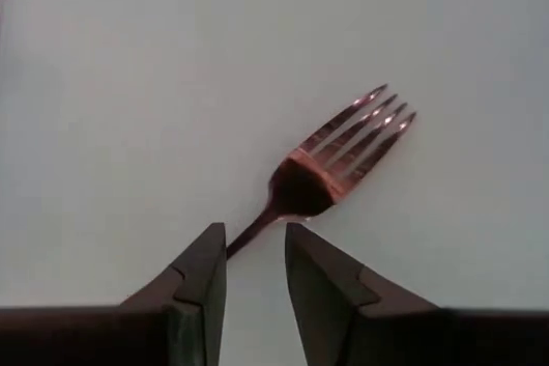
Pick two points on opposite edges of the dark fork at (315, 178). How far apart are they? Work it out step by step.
True size ≈ 2.7 cm
Opposite edges: (293, 151), (336, 202)
Size in the image = sqrt((336 - 293)^2 + (202 - 151)^2) = 67 px
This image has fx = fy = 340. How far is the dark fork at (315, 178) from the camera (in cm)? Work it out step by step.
Depth = focal length * true size / size in the image = 340 * 2.7 / 67 = 13.7 cm
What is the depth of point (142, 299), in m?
0.061
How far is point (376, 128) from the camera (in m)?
0.140
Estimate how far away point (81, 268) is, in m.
0.170
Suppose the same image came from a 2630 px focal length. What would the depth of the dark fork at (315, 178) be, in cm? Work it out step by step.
Depth = focal length * true size / size in the image = 2630 * 2.7 / 67 = 106.0 cm
